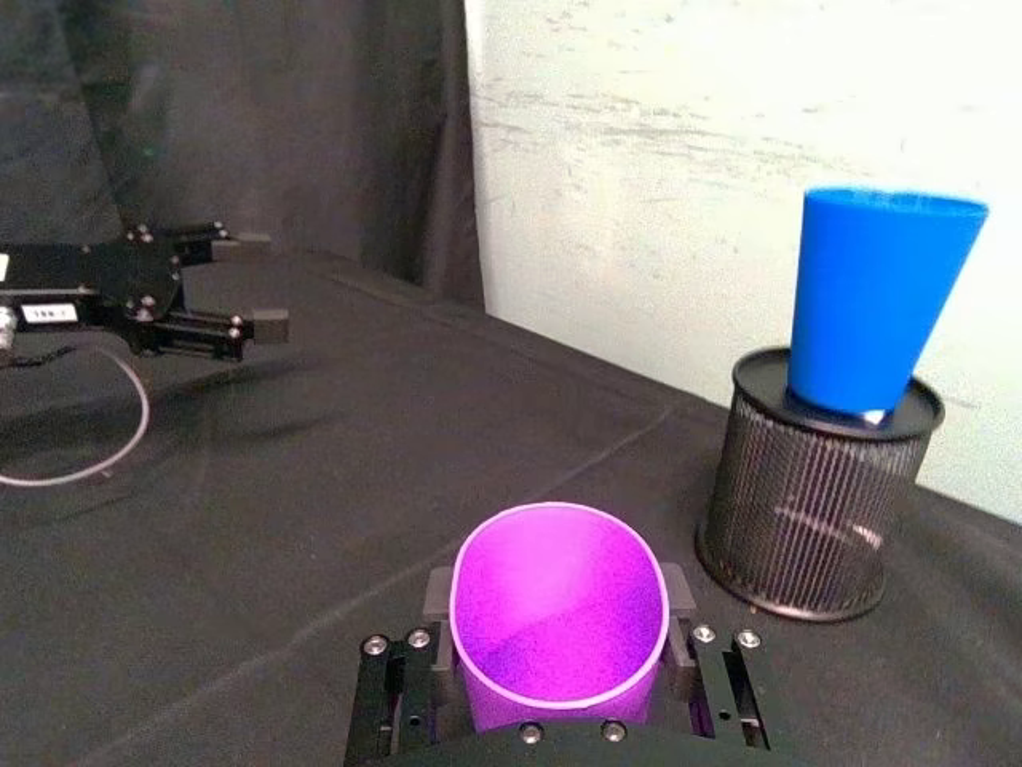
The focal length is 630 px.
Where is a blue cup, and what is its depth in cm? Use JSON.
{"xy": [882, 256], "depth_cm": 22.1}
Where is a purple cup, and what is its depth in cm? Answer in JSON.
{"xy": [559, 592], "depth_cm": 17.2}
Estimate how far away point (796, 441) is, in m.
0.248
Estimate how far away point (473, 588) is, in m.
0.162
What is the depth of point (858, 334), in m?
0.237
